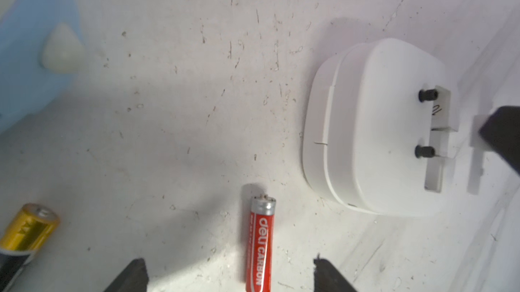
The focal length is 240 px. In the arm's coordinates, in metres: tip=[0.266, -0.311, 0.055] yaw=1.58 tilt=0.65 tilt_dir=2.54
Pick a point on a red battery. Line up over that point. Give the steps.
Red battery: pixel (258, 247)
Where the gripper would land: (206, 242)
Offset right in the image ≈ 0.026 m
Offset up in the image ≈ -0.003 m
Image right, in the arm's axes = (cos(yaw), sin(yaw)) = (cos(1.58), sin(1.58)) = (-0.009, 1.000)
Image up, in the arm's axes = (-sin(yaw), cos(yaw)) = (-1.000, -0.009)
Move = offset right · image right + offset up · image up = 0.026 · (-0.009, 1.000) + (-0.003) · (-1.000, -0.009) = (0.003, 0.026) m
Goal = tip + move = (0.266, -0.311) + (0.003, 0.026) = (0.269, -0.285) m
Distance to move = √(0.003² + 0.026²) = 0.026 m
Lined up before the move (within 0.02 m)? 0.026 ≥ 0.02, so no
